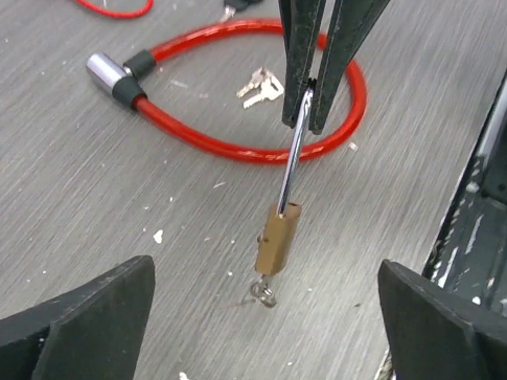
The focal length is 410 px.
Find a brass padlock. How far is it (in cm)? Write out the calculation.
Position in the image: (276, 239)
Edges: (265, 274), (284, 209)
Apparent size = √((284 - 265)² + (274 - 209)²) = 68 px
Actual size ≈ 2.9 cm
Depth = focal length · actual size / apparent size = 410 · 2.9 / 68 = 17.5 cm
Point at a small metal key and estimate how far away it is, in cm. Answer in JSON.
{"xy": [272, 88], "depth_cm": 38.4}
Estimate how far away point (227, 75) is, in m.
0.389
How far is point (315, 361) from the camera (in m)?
0.287
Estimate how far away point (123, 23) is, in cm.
40.9
